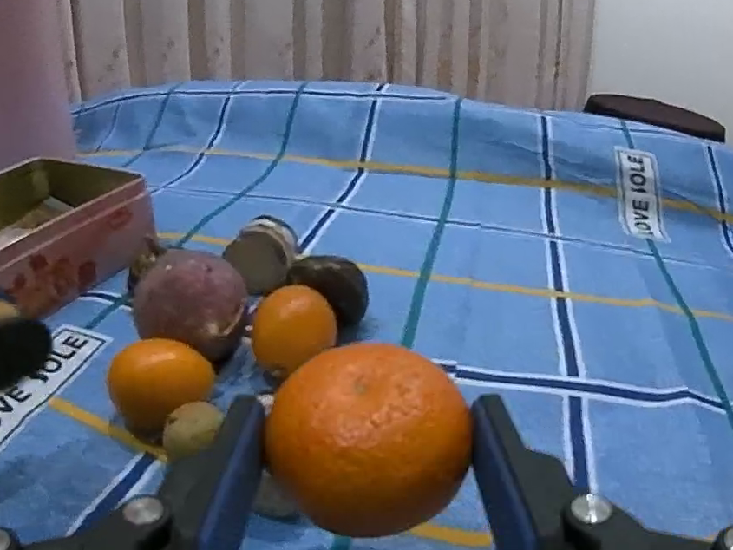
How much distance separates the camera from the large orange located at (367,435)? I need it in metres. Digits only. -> 0.101
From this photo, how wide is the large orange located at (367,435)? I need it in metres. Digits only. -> 0.042
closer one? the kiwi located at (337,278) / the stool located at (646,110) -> kiwi
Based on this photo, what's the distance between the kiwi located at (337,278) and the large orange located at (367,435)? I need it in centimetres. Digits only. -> 13.7
